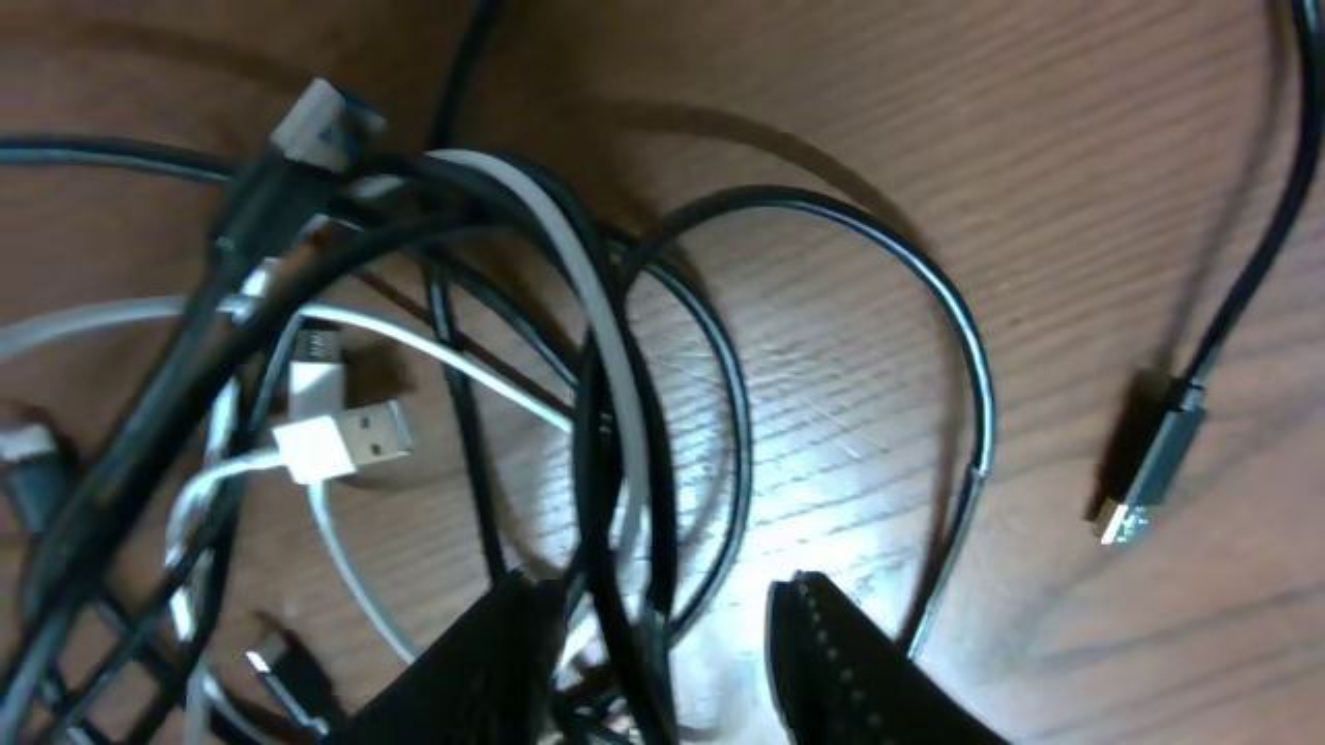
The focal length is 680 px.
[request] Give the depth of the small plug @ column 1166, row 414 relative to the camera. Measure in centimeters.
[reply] Approximately 16.4 cm
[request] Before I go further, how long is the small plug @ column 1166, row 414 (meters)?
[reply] Approximately 0.047 m
